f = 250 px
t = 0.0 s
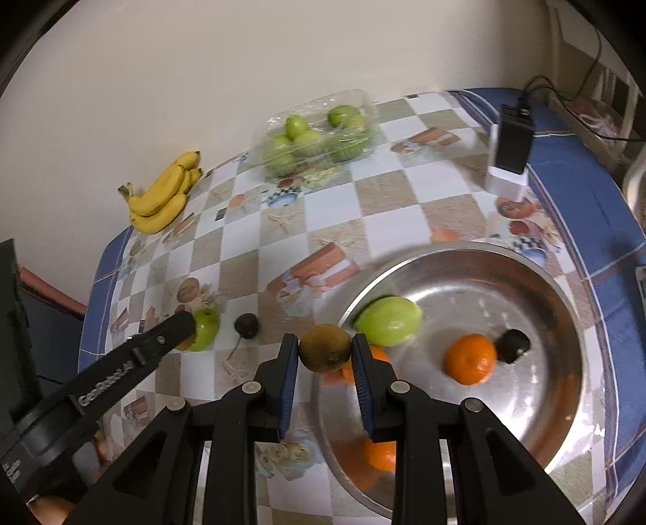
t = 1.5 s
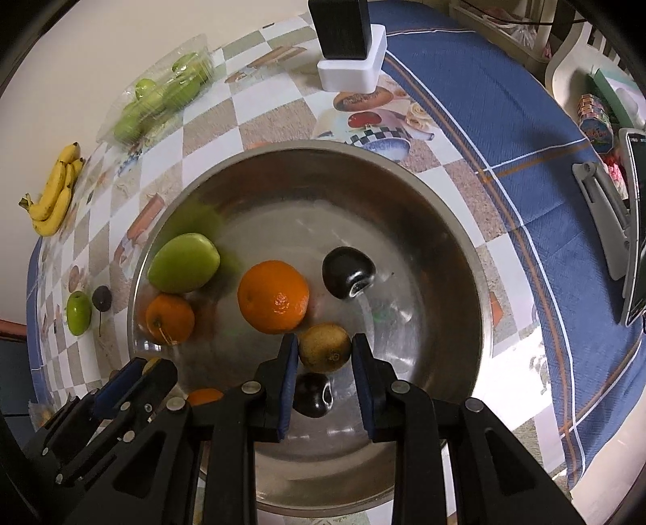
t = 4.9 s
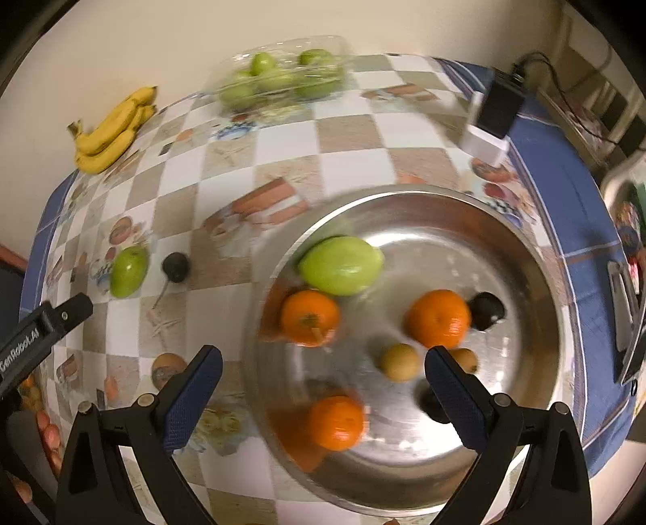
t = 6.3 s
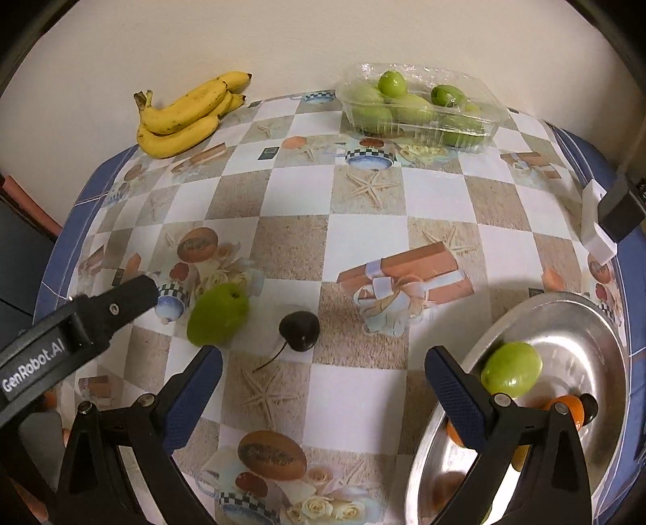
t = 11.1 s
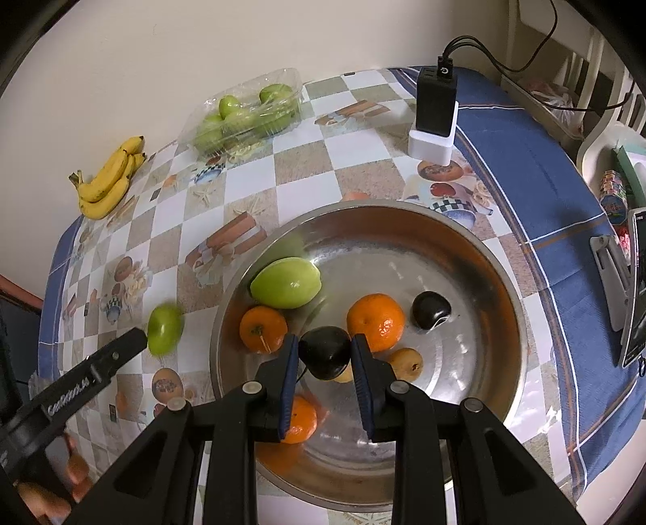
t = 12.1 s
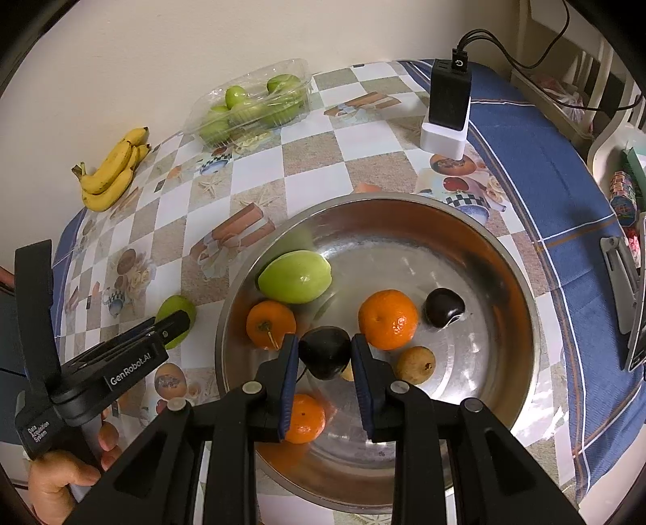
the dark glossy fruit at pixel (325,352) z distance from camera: 4.5 inches
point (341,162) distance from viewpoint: 9.4 inches
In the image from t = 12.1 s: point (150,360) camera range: 4.4 inches
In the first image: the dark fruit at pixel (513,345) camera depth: 5.7 inches
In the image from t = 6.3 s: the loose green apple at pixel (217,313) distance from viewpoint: 6.2 inches
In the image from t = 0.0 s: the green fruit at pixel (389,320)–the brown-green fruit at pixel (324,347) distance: 3.2 inches
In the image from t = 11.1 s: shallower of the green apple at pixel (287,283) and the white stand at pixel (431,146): the green apple
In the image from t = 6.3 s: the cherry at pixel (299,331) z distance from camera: 6.2 inches
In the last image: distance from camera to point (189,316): 8.2 inches
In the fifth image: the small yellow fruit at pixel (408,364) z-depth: 5.8 inches
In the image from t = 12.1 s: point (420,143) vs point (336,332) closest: point (336,332)
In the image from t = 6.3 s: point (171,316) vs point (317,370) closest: point (317,370)
